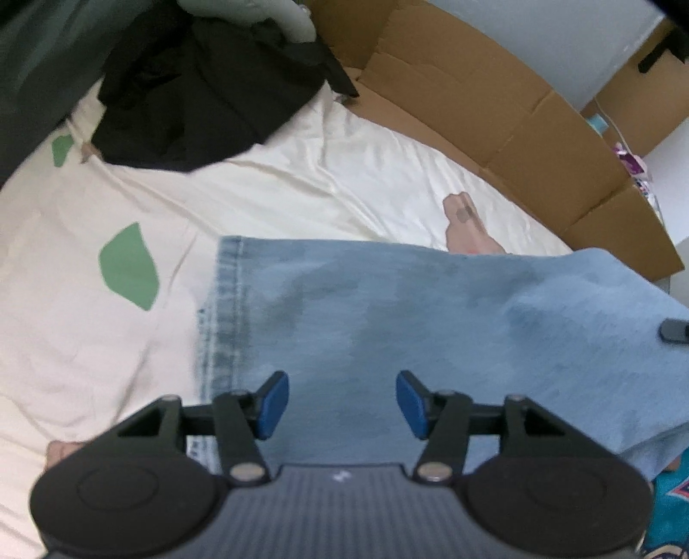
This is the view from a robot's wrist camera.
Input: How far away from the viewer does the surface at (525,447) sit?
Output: roughly 0.062 meters
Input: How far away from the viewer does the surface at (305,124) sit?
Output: roughly 0.342 meters
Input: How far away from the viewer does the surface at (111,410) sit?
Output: roughly 0.182 meters
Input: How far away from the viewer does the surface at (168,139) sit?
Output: roughly 0.266 meters
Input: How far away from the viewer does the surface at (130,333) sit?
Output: roughly 0.208 meters
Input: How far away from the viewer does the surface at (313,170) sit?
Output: roughly 0.333 meters
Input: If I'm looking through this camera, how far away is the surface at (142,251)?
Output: roughly 0.233 meters
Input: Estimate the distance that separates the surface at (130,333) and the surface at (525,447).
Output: roughly 0.257 meters
